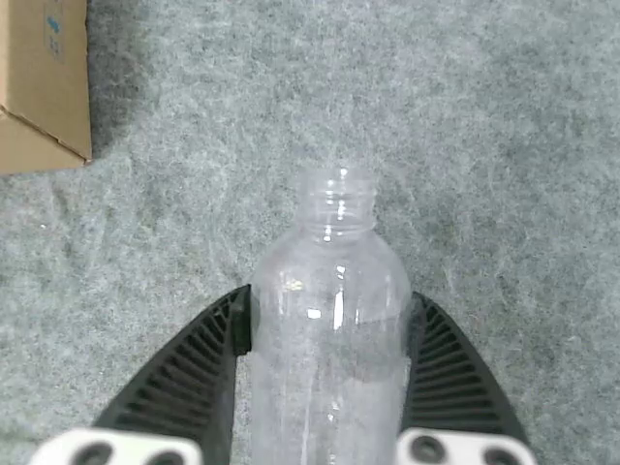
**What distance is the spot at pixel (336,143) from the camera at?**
The depth of the spot at pixel (336,143) is 0.188 metres.

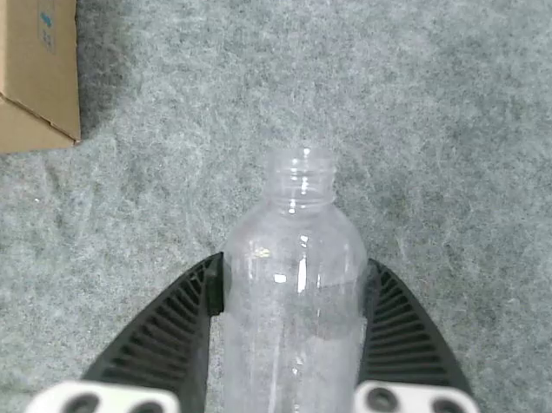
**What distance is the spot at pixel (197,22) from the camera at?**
The depth of the spot at pixel (197,22) is 0.198 metres.

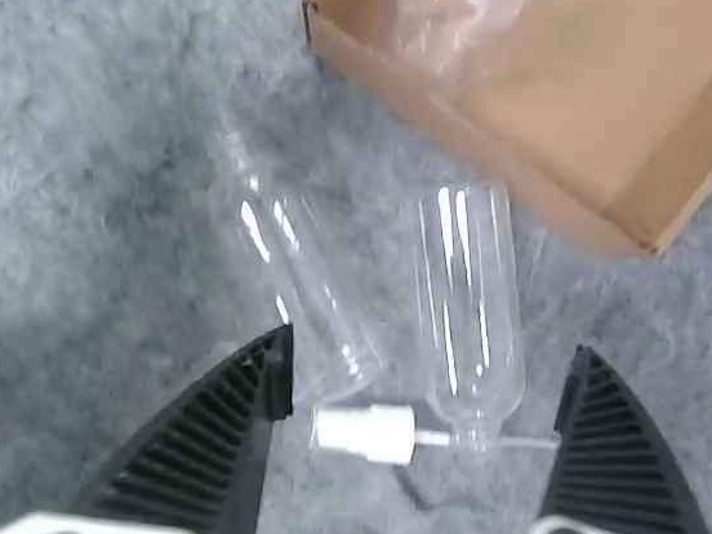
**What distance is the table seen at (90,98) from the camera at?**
The depth of the table seen at (90,98) is 0.242 metres.

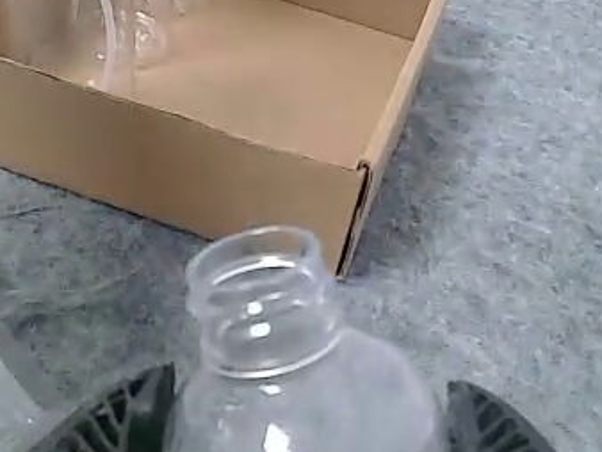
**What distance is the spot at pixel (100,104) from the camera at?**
The depth of the spot at pixel (100,104) is 0.235 metres.

